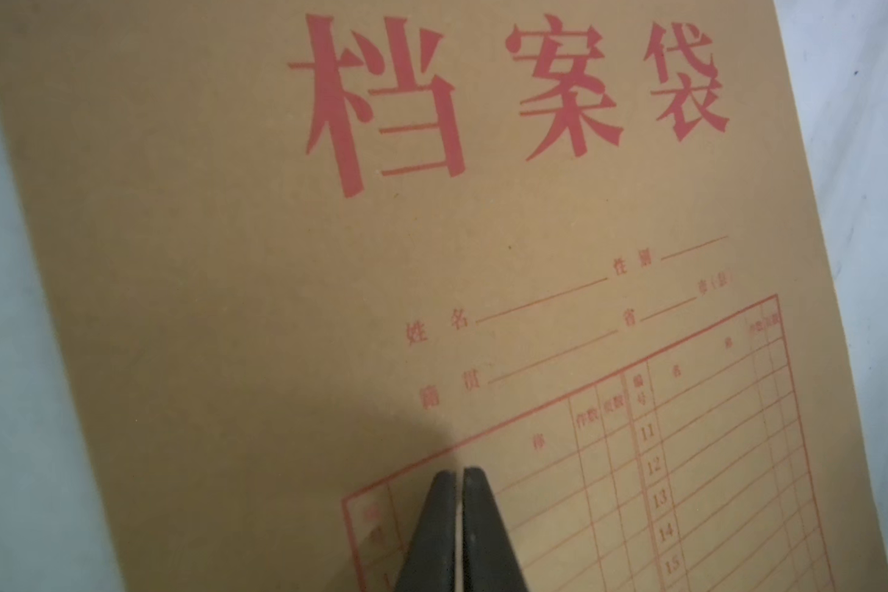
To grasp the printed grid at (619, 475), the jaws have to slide right.
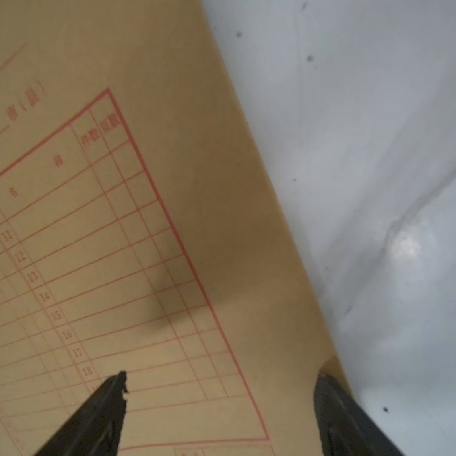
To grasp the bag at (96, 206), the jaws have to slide left.
